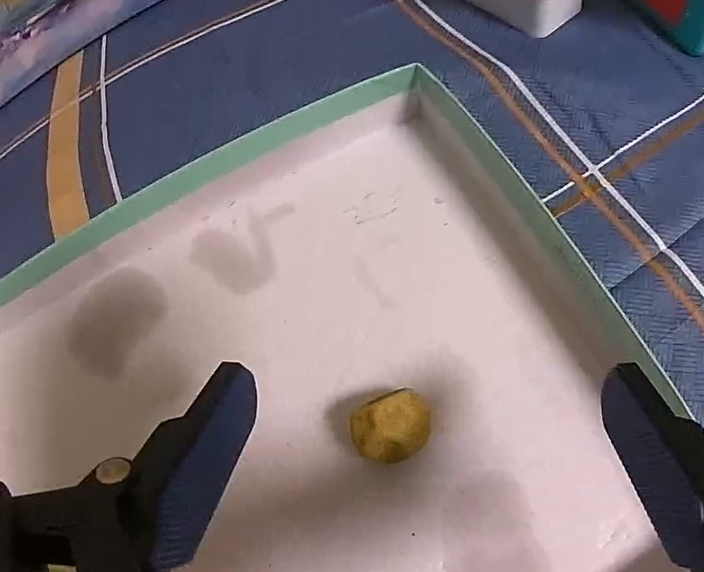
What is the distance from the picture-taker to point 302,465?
17.1 centimetres

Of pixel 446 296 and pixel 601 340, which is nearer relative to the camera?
pixel 601 340

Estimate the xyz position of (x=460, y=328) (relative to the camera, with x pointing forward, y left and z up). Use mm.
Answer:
(180, -39, -16)

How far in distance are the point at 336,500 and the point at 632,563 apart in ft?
0.35

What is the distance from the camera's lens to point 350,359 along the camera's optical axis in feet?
0.60

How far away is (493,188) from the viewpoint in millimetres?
186

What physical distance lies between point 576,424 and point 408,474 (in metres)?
0.06

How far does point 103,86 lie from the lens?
0.931 ft

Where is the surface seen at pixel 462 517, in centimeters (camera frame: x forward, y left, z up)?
(15.3, -3.5, -7.9)

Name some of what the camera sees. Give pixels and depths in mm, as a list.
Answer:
- small knobbly yellow-brown fruit (389, 425): 151 mm

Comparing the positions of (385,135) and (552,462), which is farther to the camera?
(385,135)

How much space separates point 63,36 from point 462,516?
403mm

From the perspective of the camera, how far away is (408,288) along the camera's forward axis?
0.19 m

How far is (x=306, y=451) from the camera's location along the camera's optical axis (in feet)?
0.57

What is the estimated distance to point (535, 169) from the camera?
20.0cm

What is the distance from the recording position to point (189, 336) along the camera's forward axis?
0.658 ft

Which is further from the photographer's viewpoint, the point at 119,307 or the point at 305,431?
the point at 119,307

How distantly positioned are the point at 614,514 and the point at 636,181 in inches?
5.47
